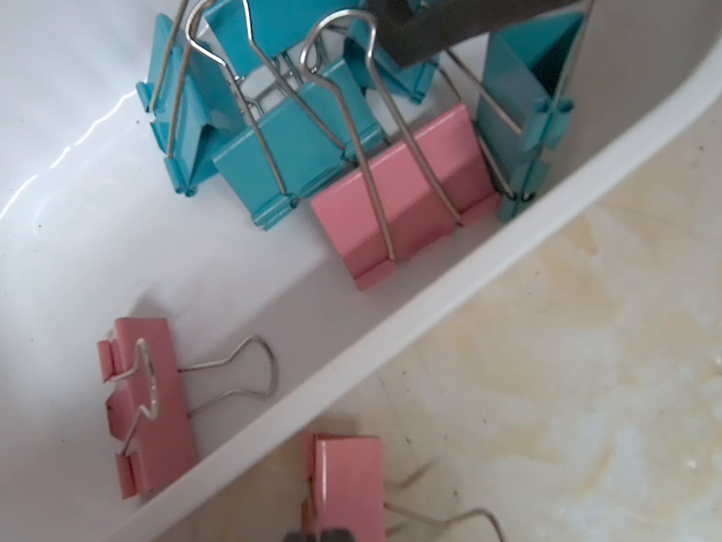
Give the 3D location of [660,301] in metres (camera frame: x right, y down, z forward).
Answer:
(0.084, 0.008, 0.145)

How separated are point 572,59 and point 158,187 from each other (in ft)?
0.465

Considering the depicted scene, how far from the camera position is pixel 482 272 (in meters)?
0.089

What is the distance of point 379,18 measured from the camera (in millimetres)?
133

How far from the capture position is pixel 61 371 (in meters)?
0.167

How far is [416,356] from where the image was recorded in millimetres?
152

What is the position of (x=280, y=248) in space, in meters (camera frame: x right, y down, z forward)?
(-0.028, -0.007, 0.165)

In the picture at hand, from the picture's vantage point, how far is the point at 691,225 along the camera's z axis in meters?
0.149

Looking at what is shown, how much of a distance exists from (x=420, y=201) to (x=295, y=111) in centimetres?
4.6

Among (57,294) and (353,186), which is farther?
(57,294)

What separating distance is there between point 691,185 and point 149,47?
19.1cm

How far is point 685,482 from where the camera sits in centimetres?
13.3

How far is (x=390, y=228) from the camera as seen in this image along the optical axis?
14.6cm

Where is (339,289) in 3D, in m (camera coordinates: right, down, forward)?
(-0.007, 0.006, 0.157)

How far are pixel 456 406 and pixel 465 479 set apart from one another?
0.020 meters

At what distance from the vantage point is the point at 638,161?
3.53 inches

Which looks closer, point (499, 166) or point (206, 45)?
point (499, 166)

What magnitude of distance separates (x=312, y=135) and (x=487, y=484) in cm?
11.1

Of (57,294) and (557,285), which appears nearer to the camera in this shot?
(557,285)

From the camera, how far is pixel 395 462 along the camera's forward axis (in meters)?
0.145
